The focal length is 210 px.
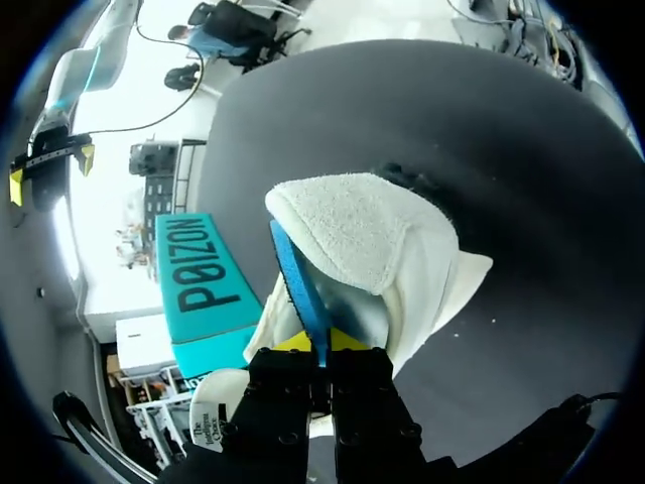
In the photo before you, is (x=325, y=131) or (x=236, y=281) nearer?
(x=325, y=131)

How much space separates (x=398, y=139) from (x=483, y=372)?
0.192 m

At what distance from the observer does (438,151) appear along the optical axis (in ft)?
0.408

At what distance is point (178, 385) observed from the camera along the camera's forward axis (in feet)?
6.350

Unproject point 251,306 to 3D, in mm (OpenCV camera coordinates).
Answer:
(-114, 93, 317)

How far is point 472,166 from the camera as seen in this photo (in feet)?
0.356

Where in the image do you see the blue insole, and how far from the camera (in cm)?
(297,278), 10.3 cm

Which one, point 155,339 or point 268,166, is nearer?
point 268,166

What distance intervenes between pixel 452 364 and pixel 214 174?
609 mm

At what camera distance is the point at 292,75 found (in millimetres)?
238

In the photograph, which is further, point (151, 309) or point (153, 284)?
point (153, 284)

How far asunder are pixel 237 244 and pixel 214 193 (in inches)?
8.37

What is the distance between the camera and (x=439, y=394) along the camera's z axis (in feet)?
0.416

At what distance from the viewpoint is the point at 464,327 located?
11.9 centimetres

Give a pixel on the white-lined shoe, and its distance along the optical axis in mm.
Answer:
(364, 232), 89 mm

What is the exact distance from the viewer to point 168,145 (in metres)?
1.685

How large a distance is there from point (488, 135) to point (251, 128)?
0.362 metres

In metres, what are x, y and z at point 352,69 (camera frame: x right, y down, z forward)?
(0.031, -0.190, 0.166)

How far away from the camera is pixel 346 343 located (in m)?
0.093
